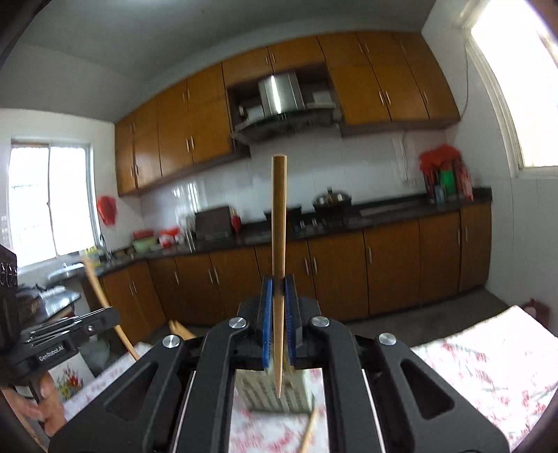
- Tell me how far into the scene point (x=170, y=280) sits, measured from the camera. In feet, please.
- 5.7 feet
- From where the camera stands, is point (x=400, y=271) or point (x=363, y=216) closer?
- point (x=400, y=271)
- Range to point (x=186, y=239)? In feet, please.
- 7.2 feet
